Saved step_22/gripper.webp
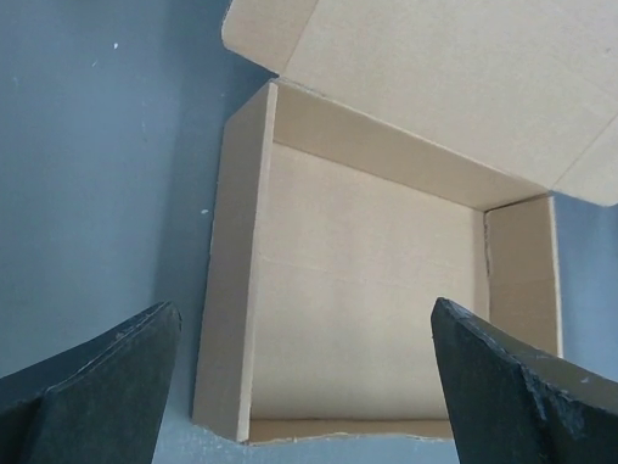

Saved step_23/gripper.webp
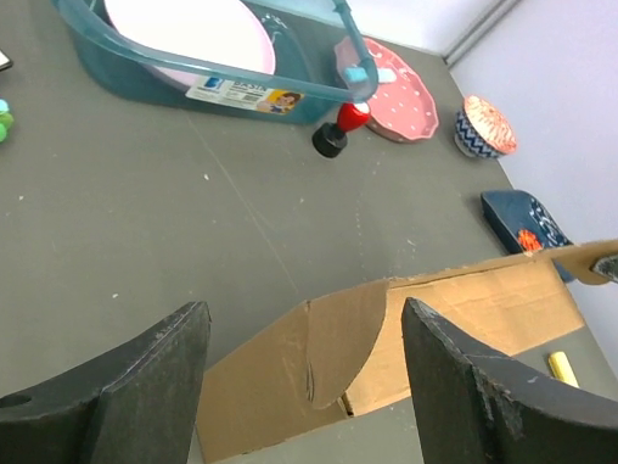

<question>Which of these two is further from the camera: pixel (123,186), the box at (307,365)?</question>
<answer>pixel (123,186)</answer>
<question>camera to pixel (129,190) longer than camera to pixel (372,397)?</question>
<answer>yes</answer>
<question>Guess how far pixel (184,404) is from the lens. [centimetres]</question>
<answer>approx. 11.9 cm</answer>
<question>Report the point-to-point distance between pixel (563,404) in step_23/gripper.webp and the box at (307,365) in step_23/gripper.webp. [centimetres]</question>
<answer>approx. 17.8 cm</answer>
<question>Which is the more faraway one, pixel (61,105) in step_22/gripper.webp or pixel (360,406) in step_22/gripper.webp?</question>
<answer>pixel (360,406) in step_22/gripper.webp</answer>
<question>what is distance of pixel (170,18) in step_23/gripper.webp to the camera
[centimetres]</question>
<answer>approx. 53.3 cm</answer>
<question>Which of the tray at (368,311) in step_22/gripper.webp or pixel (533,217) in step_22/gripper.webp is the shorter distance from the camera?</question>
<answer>the tray at (368,311) in step_22/gripper.webp</answer>
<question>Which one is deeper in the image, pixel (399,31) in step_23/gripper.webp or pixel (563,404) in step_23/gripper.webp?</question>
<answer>pixel (399,31) in step_23/gripper.webp</answer>
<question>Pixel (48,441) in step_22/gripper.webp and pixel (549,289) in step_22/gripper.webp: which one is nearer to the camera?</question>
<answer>pixel (48,441) in step_22/gripper.webp</answer>
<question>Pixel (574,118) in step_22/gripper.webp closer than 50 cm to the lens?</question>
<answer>yes</answer>
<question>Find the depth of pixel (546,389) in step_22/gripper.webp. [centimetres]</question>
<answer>approx. 7.9 cm</answer>
